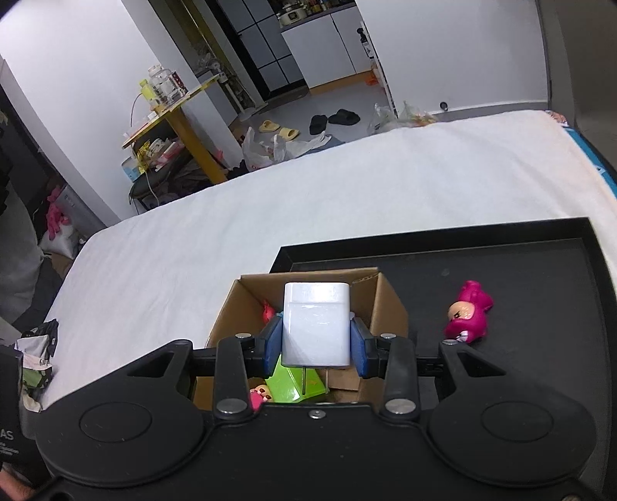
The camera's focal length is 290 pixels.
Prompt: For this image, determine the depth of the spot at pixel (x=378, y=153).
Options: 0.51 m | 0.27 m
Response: 0.51 m

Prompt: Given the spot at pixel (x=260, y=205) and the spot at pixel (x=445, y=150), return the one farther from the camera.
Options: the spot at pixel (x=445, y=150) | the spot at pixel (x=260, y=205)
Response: the spot at pixel (x=260, y=205)

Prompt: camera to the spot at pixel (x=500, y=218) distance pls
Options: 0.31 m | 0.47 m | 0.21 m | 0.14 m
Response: 0.31 m

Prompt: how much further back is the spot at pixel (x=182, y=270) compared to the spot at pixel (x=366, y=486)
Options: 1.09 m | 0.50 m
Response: 0.50 m

